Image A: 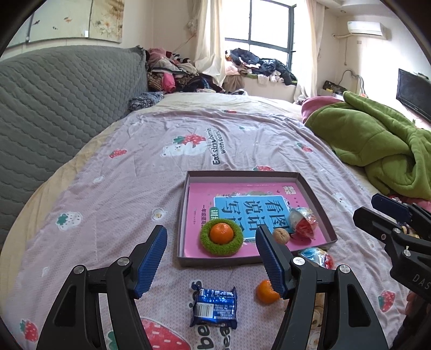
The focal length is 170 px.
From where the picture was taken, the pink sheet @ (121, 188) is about 0.376 metres away.
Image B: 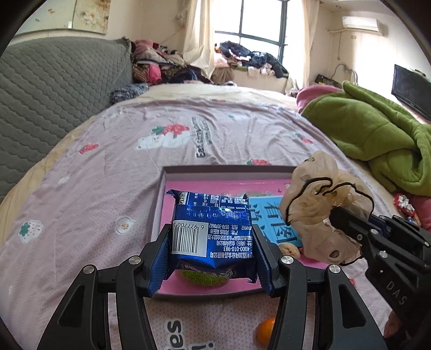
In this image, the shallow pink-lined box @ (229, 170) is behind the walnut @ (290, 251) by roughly 0.137 metres.
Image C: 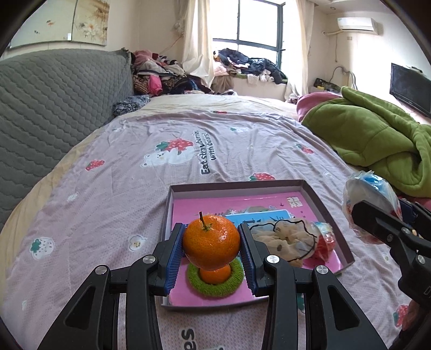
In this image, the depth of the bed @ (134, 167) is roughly 0.408 metres.
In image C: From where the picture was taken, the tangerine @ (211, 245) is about 0.094 metres away.
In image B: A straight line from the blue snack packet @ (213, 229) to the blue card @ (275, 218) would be 0.193 metres long.
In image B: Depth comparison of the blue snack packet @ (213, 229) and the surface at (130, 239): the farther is the surface at (130, 239).
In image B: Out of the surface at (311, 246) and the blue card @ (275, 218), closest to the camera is the surface at (311, 246).
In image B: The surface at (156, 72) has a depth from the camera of 1.292 metres.
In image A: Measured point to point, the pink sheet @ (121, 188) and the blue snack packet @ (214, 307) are 0.342 metres apart.
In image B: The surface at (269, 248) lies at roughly 0.087 metres from the camera.
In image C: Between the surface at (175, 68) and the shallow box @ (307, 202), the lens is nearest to the shallow box @ (307, 202).
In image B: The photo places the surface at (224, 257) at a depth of 0.090 metres.
